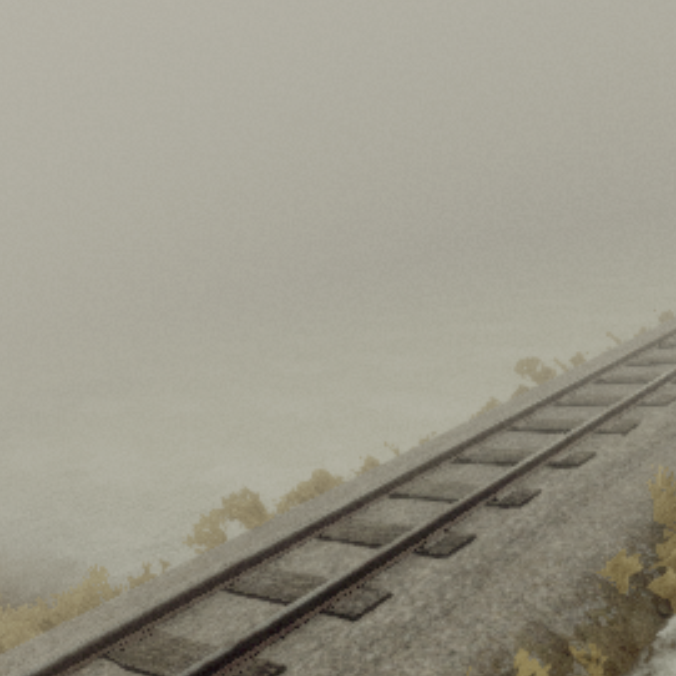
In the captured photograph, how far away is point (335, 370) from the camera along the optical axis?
1165 inches

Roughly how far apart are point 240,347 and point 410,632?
34657mm

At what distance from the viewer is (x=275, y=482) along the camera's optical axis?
15.8m

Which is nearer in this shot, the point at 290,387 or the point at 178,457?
the point at 178,457

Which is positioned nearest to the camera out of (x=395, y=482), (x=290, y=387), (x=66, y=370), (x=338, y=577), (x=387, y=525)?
(x=338, y=577)

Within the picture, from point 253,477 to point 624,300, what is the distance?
2208cm

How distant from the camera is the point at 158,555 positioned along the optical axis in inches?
496

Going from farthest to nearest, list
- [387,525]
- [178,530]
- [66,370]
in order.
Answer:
[66,370] > [178,530] > [387,525]

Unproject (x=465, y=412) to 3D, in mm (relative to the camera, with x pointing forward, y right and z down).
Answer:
(19179, 3083, 1844)

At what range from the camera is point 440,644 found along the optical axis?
653cm

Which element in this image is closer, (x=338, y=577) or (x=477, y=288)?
(x=338, y=577)

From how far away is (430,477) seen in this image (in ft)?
35.7

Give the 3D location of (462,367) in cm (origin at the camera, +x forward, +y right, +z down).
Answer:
(2573, 402, 104)

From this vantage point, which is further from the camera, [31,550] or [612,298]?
[612,298]

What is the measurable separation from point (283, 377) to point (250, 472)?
12883 mm

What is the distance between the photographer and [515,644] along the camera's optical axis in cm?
638

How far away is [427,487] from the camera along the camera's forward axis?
10.3 metres

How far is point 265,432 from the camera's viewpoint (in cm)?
2096
